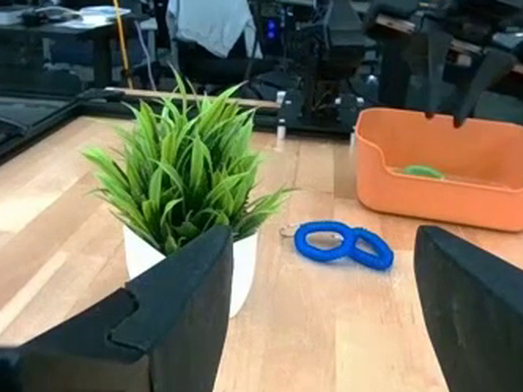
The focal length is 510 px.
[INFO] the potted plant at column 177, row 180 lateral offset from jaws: 7.0 cm left
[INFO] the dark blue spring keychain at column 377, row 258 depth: 44.5 cm
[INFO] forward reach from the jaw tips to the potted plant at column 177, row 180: 17.5 cm
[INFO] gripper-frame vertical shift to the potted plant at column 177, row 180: 5.4 cm down
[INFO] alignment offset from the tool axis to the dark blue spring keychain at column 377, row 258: 7.2 cm right and 17.6 cm down
